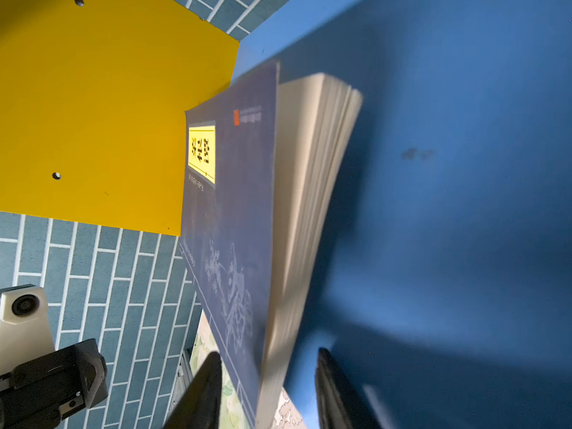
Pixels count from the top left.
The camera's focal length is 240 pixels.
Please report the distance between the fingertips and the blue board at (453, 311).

6.6 centimeters

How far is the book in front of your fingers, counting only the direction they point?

1.9 centimeters

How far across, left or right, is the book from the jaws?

Right by 0.3 centimeters

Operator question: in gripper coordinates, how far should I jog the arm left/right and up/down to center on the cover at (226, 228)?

Left by 1.8 centimeters, up by 3.0 centimeters

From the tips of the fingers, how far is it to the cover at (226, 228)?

6.0 centimeters

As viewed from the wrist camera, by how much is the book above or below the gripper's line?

Up by 7.7 centimeters

